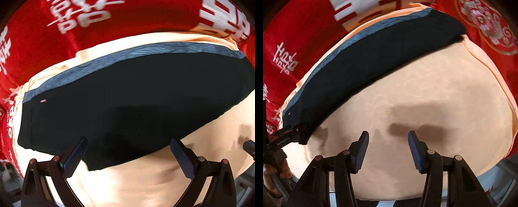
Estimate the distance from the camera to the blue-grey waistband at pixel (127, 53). 20.1cm
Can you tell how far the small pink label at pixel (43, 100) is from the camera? 21.4cm
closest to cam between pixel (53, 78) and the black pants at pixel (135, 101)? The black pants at pixel (135, 101)
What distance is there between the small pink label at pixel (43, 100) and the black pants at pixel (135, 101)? 26.4cm
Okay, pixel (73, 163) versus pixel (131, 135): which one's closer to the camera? Pixel (73, 163)
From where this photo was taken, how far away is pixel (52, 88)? 21.9cm
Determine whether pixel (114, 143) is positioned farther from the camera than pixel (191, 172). Yes
